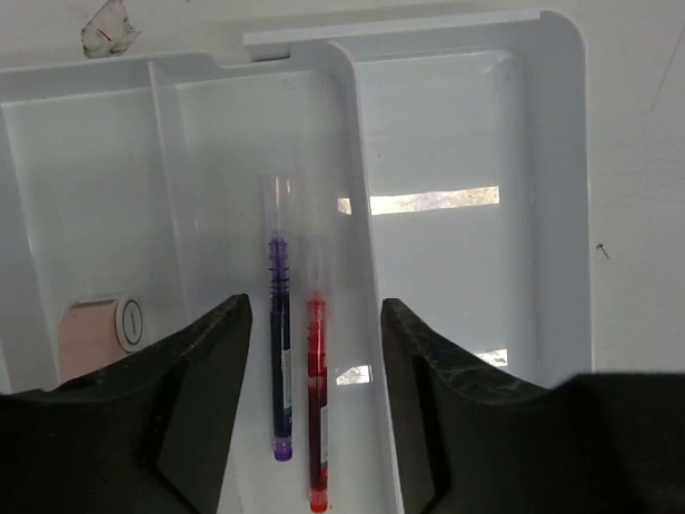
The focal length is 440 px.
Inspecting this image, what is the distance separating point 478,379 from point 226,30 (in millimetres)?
190

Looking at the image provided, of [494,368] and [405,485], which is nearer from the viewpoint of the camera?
[494,368]

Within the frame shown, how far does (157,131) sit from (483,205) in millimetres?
159

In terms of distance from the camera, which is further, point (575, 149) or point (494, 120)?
point (494, 120)

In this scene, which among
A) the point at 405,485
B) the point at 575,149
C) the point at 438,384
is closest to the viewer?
the point at 438,384

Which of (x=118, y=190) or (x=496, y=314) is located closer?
(x=118, y=190)

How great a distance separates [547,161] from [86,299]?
23.0 centimetres

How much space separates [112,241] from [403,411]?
0.533ft

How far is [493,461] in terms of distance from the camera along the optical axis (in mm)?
56

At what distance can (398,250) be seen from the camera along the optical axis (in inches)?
8.56

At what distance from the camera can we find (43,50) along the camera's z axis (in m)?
0.188

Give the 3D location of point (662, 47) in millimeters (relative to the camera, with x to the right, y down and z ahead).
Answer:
(158, -104, 219)

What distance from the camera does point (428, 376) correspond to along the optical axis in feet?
0.272

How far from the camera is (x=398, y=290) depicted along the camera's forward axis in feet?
0.722

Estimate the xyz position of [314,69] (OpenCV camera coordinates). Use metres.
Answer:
(-0.013, -0.086, 0.200)

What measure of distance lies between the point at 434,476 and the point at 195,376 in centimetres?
5.3

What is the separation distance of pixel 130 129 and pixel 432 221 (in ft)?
0.488

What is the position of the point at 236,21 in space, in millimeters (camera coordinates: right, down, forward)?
(-49, -108, 198)

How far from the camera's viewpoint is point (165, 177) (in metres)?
0.188

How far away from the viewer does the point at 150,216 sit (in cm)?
20.3

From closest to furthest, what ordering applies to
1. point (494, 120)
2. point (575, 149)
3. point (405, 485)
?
point (405, 485) → point (575, 149) → point (494, 120)

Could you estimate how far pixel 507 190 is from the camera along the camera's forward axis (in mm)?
217

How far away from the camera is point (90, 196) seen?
0.200m
